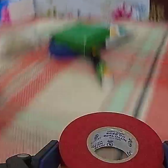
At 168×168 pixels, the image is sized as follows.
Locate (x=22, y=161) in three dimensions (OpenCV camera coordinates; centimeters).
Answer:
(-2.7, 3.3, 8.8)

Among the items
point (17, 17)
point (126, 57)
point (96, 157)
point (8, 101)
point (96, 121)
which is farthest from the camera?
point (17, 17)

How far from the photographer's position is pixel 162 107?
0.21 m

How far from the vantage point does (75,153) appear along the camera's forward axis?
0.12m

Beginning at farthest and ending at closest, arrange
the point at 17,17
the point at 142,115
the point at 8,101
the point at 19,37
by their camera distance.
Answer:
the point at 17,17 → the point at 19,37 → the point at 8,101 → the point at 142,115

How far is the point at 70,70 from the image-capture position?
30.1 centimetres

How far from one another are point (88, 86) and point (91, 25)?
131mm

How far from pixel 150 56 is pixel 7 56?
0.24 m

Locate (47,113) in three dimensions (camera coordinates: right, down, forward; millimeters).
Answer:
(-38, 30, 222)

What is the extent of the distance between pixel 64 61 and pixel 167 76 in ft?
0.49

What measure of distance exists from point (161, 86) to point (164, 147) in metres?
0.14

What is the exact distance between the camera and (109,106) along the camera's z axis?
225mm

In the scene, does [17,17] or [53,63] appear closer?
[53,63]

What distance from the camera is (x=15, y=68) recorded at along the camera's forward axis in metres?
0.32

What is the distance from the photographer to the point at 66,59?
13.05 inches

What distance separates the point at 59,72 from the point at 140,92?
116mm

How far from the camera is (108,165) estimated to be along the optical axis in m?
0.11

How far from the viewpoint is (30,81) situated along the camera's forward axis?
28.2cm

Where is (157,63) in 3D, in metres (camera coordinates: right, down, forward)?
(0.104, -0.030, 0.299)

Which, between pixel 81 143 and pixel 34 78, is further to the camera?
pixel 34 78

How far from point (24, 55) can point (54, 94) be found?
0.14 meters

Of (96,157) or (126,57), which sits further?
(126,57)

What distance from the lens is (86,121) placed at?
14.0cm
